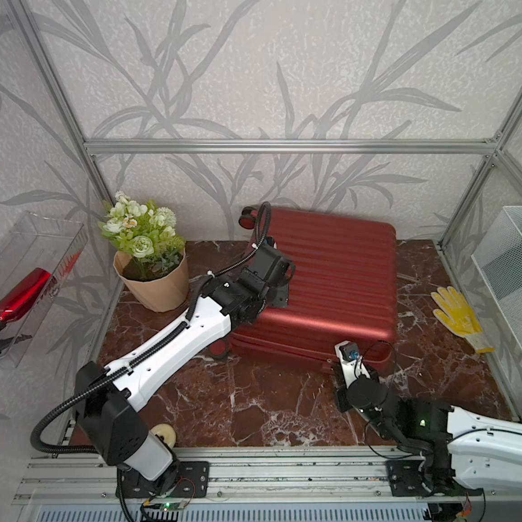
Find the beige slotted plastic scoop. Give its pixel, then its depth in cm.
(404, 263), 117.8 cm
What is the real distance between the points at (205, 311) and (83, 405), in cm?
20.3
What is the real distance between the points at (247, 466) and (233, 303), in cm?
48.2
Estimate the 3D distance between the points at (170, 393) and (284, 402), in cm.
30.1
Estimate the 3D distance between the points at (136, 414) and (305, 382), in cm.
55.9
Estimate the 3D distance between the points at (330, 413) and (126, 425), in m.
0.568
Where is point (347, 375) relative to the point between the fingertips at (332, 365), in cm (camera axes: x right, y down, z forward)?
1.1, -1.0, -10.6
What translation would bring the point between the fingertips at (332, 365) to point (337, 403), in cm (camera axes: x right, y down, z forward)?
-0.9, 4.8, -10.0
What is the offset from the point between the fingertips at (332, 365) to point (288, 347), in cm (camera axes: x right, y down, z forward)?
-10.4, -3.7, 2.2
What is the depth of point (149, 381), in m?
0.440
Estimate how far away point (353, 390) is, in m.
0.589
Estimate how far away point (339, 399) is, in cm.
67.7
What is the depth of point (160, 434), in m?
0.789
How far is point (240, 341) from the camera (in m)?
0.832
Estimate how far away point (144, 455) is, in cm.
55.6
